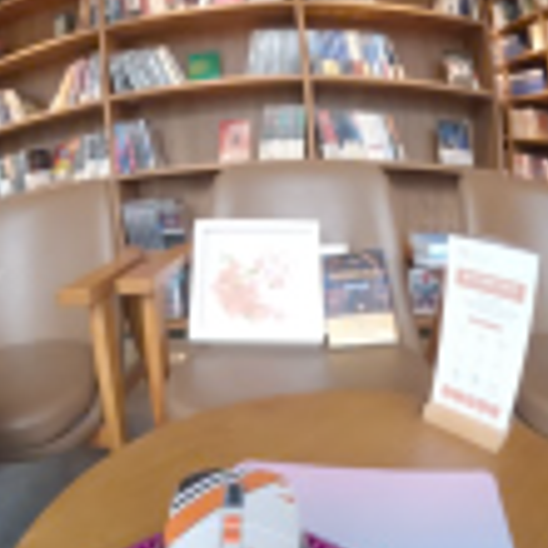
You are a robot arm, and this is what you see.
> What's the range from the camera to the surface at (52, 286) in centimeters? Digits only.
103
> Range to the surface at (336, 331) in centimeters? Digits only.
92
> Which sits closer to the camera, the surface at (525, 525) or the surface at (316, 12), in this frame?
surface at (525, 525)
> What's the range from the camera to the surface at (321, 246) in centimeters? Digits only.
103
